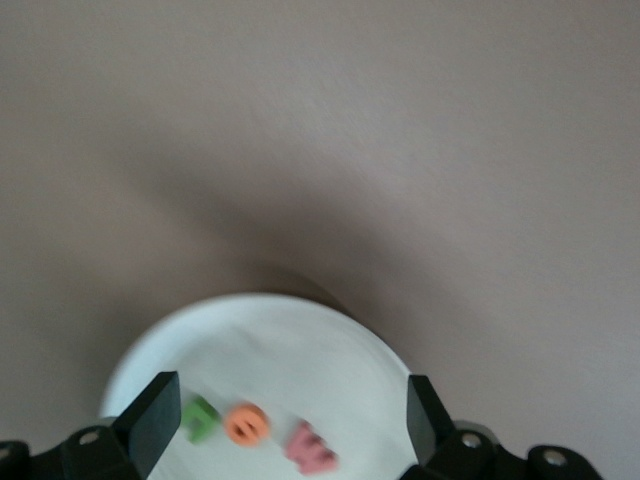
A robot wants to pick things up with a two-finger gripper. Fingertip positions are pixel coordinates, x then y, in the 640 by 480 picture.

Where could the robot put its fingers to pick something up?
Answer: [[247, 383], [251, 461]]

